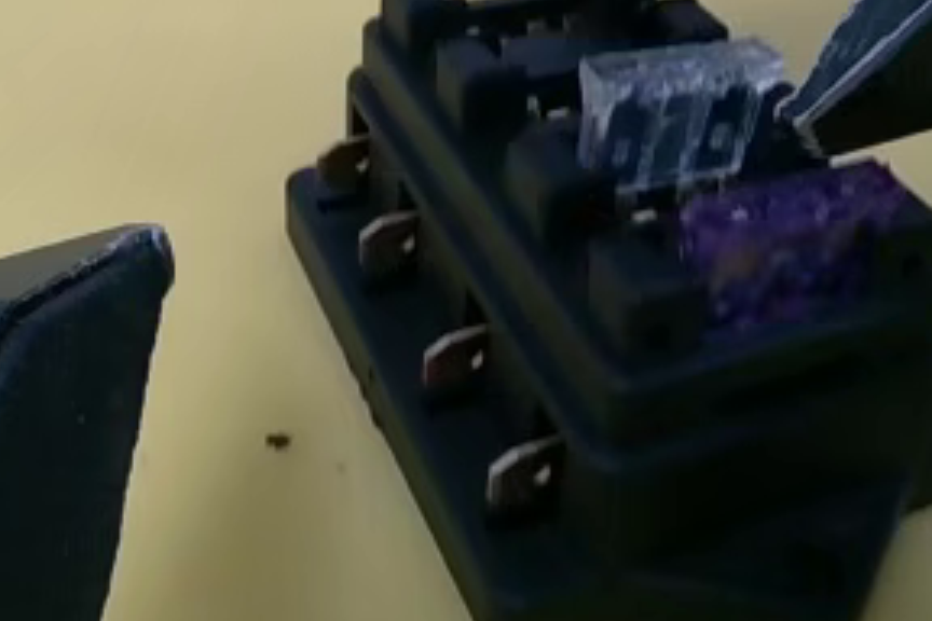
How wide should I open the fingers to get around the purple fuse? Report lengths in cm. 1.2 cm.
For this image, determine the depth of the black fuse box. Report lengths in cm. 10.4 cm.
